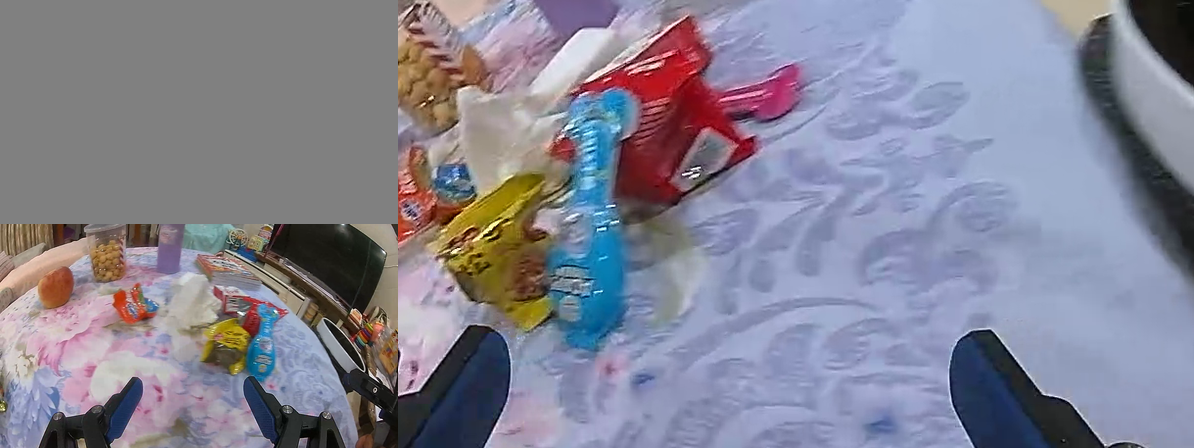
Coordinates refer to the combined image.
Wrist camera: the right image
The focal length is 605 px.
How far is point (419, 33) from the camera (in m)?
0.476
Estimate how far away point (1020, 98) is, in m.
0.212
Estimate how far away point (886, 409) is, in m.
0.160
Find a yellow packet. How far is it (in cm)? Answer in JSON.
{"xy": [502, 245], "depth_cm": 24.6}
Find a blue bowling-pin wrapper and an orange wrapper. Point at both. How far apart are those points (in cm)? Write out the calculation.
Blue bowling-pin wrapper: at (591, 219), depth ≈ 23.7 cm
Orange wrapper: at (406, 203), depth ≈ 36.0 cm
Offset in the image plane ≈ 15.8 cm
Depth offset = 36.0 − 23.7 = 12.3 cm
Straight-line distance = √(offset in the image plane² + depth offset²) = √(15.8² + 12.3²) = 20.0 cm
